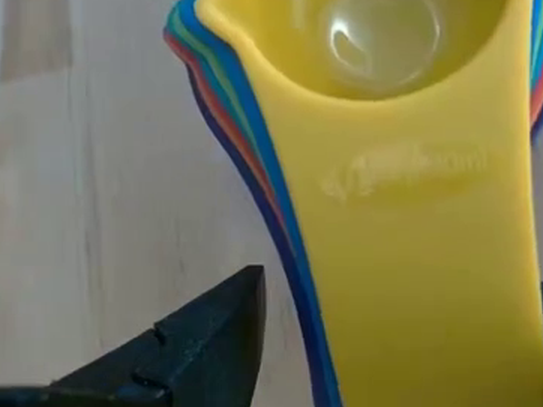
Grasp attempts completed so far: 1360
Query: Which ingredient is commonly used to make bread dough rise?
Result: Yeast
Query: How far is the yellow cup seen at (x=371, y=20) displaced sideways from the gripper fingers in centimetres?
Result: Left: 0.4 cm
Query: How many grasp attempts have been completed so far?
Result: 1360 grasp attempts
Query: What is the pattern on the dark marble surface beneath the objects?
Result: The surface is not dark marble; it is pale and looks like wood.
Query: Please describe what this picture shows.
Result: A stack of colourful nested scoops with a yellow one on top rests on a pale wooden surface, with a black gripper finger at the lower left.
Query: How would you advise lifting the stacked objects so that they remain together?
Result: Grip the whole stack by its sides.
